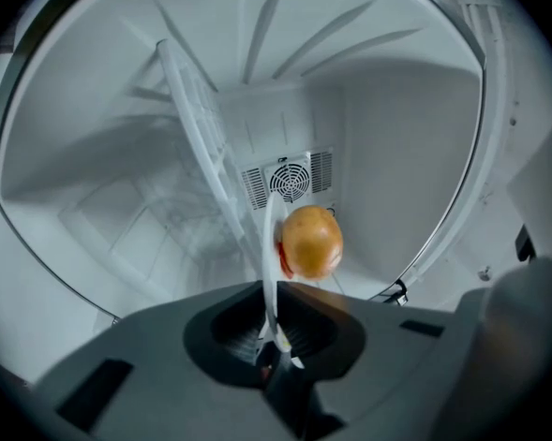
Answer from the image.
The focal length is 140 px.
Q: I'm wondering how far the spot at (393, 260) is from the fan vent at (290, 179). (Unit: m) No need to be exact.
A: About 0.25 metres
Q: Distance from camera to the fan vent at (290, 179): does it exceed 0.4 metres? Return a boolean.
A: False
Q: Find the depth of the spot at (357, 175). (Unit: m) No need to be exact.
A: About 0.25 metres
